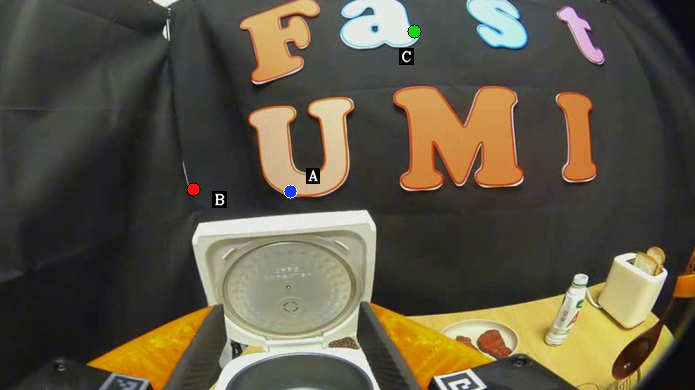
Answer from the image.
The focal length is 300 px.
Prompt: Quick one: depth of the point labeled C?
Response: 72.2 centimetres

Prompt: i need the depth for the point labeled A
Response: 90.3 centimetres

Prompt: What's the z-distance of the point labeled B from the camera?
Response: 99.7 centimetres

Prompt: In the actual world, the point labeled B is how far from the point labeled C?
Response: 100.3 centimetres

